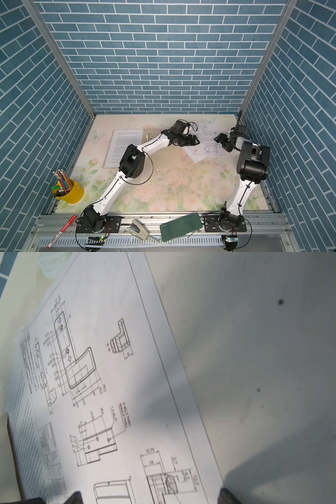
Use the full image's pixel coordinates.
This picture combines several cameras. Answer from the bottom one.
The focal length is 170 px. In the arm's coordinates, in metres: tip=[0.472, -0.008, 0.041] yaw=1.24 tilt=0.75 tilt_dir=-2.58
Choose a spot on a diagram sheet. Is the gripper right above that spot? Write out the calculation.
Diagram sheet: pixel (110, 398)
Spot straight below the gripper: (165, 481)
Error right in the picture ≈ -0.050 m
Error up in the picture ≈ 0.050 m
Picture right, in the arm's axes = (cos(yaw), sin(yaw)) = (cos(1.24), sin(1.24)) = (0.325, 0.946)
Picture up, in the arm's axes = (-sin(yaw), cos(yaw)) = (-0.946, 0.325)
Move = error right × picture right + error up × picture up = -0.050 × (0.325, 0.946) + 0.050 × (-0.946, 0.325) = (-0.064, -0.031) m
New position = tip + move = (0.472, -0.008) + (-0.064, -0.031) = (0.408, -0.039) m
Distance to move = √((-0.064)² + (-0.031)²) = 0.071 m
Lined up (within 0.02 m)? 0.071 ≥ 0.02, so no
